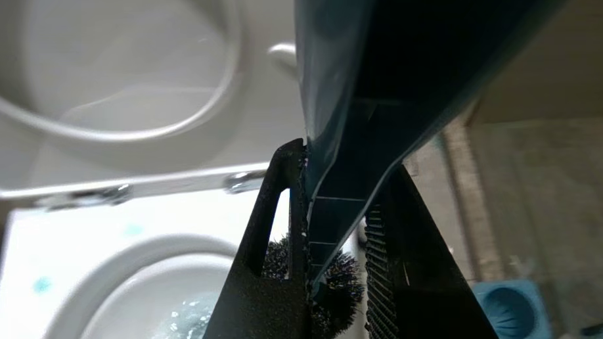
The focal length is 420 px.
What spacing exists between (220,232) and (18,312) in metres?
0.226

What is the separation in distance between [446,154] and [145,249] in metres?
0.646

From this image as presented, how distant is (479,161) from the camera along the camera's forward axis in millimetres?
835

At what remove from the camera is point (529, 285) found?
643 mm

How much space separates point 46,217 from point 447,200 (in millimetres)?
685

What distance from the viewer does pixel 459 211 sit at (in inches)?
32.50

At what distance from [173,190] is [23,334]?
206 millimetres

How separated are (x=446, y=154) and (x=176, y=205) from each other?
615 millimetres

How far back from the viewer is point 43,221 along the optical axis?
464 millimetres

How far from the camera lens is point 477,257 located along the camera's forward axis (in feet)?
2.483

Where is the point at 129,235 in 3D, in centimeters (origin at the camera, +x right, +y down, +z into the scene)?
(-18.5, 7.0, 44.4)

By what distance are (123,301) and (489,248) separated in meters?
0.603

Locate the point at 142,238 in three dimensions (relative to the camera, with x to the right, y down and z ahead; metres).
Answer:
(-0.170, 0.073, 0.443)

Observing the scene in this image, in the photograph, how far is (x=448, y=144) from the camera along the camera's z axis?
875 mm

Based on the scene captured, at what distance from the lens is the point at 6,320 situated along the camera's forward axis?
42.2cm

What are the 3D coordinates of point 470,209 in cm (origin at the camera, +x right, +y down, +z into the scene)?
(31.6, 7.5, 80.0)

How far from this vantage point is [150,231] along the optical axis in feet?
1.460

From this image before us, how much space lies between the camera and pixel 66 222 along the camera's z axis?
45.8 centimetres
